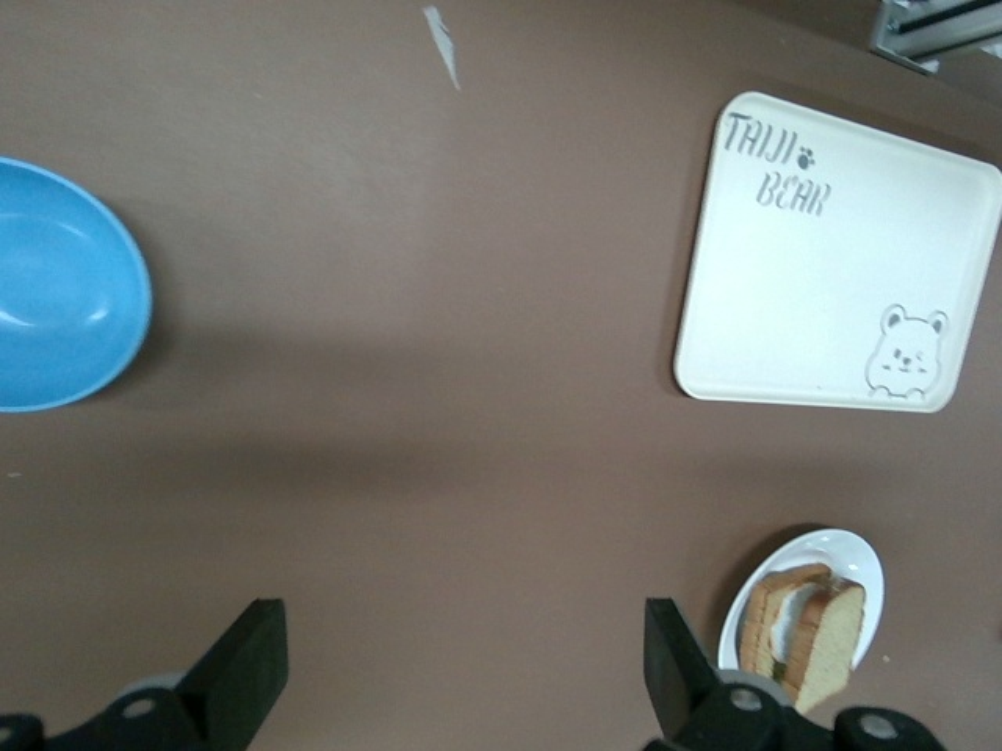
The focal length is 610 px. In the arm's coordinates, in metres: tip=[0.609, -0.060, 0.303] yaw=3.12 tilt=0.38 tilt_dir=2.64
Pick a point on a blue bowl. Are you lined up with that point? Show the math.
Blue bowl: at (74, 280)
Where the gripper would land: (350, 368)
Gap right in the picture ≈ -0.158 m
Gap up in the picture ≈ 0.074 m
Picture right, in the arm's axes = (cos(yaw), sin(yaw)) = (cos(3.12), sin(3.12)) = (-1.000, 0.022)
Picture up, in the arm's axes = (-sin(yaw), cos(yaw)) = (-0.022, -1.000)
Move = gap right × picture right + gap up × picture up = -0.158 × (-1.000, 0.022) + 0.074 × (-0.022, -1.000) = (0.156, -0.077) m
Target = tip + move = (0.609, -0.060) + (0.156, -0.077) = (0.765, -0.137) m
Distance to move = √(0.156² + (-0.077)²) = 0.174 m
Lined up (within 0.02 m)? 0.174 ≥ 0.02, so no
